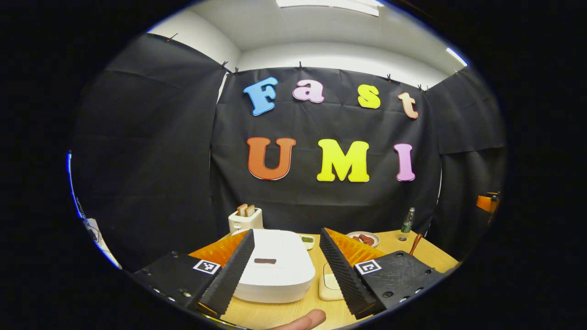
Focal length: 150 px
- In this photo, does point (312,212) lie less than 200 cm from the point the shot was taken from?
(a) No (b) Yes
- b
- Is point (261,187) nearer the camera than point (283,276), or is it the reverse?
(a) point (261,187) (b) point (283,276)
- b
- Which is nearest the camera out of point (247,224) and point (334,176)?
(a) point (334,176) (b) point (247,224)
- b
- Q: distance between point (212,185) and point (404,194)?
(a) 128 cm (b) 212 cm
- a
